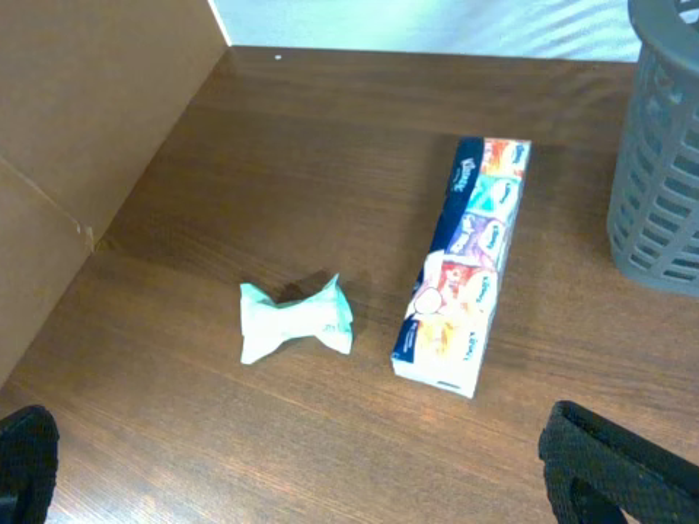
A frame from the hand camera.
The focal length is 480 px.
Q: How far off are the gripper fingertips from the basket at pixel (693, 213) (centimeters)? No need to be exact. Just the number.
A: 34
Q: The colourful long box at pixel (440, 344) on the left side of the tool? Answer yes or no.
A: No
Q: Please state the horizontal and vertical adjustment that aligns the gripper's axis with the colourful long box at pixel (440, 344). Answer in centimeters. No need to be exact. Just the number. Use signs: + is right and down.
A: (11, 17)
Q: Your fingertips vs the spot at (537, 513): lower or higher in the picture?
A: Higher
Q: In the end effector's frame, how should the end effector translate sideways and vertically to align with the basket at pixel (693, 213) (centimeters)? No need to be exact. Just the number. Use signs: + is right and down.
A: (25, 3)
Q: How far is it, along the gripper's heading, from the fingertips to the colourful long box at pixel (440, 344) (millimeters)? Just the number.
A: 265
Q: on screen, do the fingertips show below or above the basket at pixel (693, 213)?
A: Below
